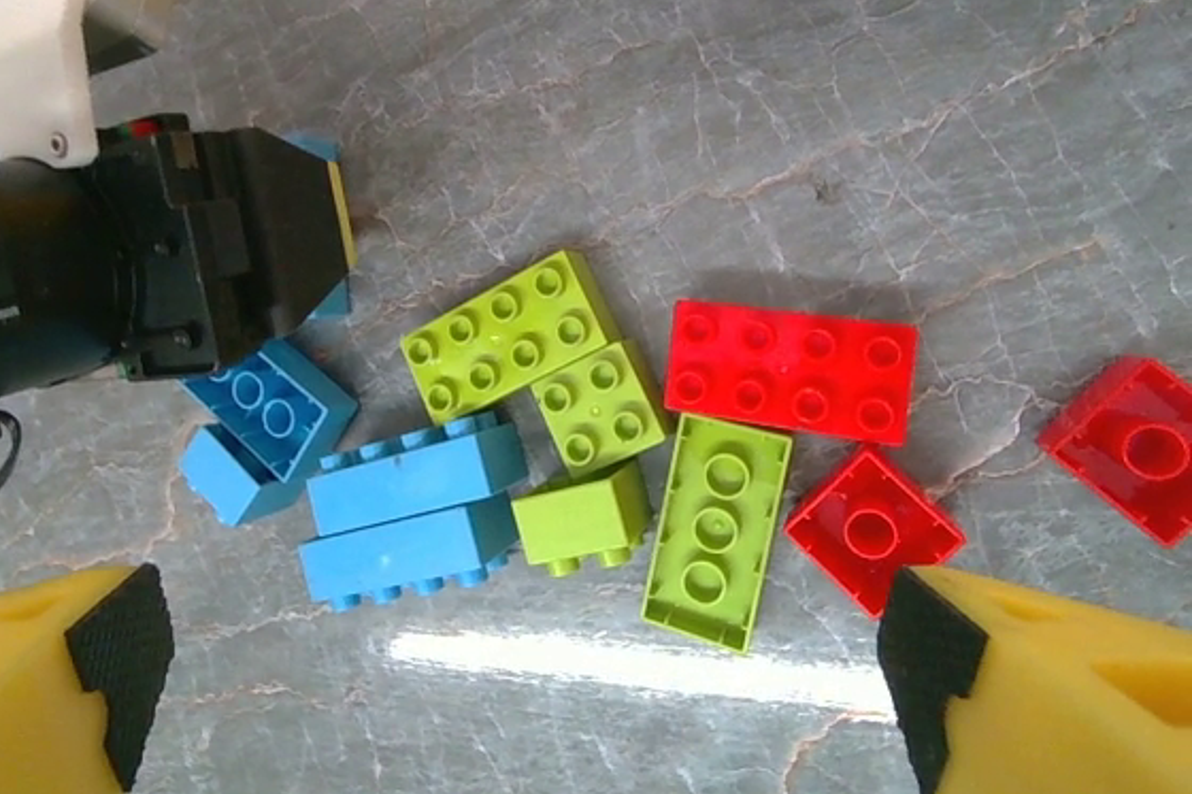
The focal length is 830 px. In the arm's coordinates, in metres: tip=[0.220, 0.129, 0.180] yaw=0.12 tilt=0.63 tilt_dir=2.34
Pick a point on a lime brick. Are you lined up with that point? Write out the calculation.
Lime brick: pixel (592, 516)
Spot straight below the gripper: (743, 434)
Gap right in the image ≈ -0.039 m
Gap up in the image ≈ -0.022 m
Image right, in the arm's axes = (cos(yaw), sin(yaw)) = (cos(0.12), sin(0.12)) = (0.993, 0.120)
Image up, in the arm's axes = (-sin(yaw), cos(yaw)) = (-0.120, 0.993)
Move = gap right × image right + gap up × image up = -0.039 × (0.993, 0.120) + (-0.022) × (-0.120, 0.993) = (-0.036, -0.027) m
New position = tip + move = (0.220, 0.129) + (-0.036, -0.027) = (0.184, 0.102) m
Length of the move = √((-0.036)² + (-0.027)²) = 0.045 m
Lined up (within 0.02 m)? 0.045 ≥ 0.02, so no
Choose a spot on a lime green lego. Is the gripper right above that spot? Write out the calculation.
Lime green lego: pixel (726, 484)
Spot straight below the gripper: (743, 434)
Gap right in the image ≈ -0.006 m
Gap up in the image ≈ -0.015 m
Image right, in the arm's axes = (cos(yaw), sin(yaw)) = (cos(0.12), sin(0.12)) = (0.993, 0.120)
Image up, in the arm's axes = (-sin(yaw), cos(yaw)) = (-0.120, 0.993)
Move = gap right × image right + gap up × image up = -0.006 × (0.993, 0.120) + (-0.015) × (-0.120, 0.993) = (-0.004, -0.016) m
New position = tip + move = (0.220, 0.129) + (-0.004, -0.016) = (0.216, 0.113) m
Length of the move = √((-0.004)² + (-0.016)²) = 0.016 m
Lined up (within 0.02 m)? 0.016 < 0.02, so yes
